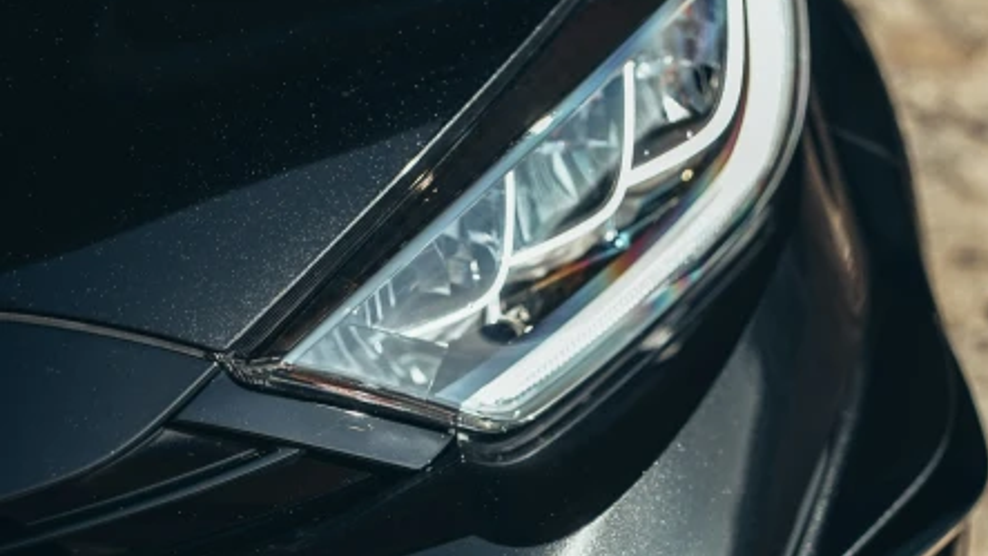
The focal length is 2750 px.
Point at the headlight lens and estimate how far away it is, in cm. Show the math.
Pixel: (585, 213)
Edges: (384, 400), (790, 7)
Size in the image = √((790 − 384)² + (400 − 7)²) = 565 px
Physical size ≈ 40.4 cm
Distance from the camera = focal length × physical size / size in the image = 2750 × 40.4 / 565 = 196.6 cm
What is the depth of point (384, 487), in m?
1.853
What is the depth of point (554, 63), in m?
1.960
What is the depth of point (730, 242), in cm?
200.9
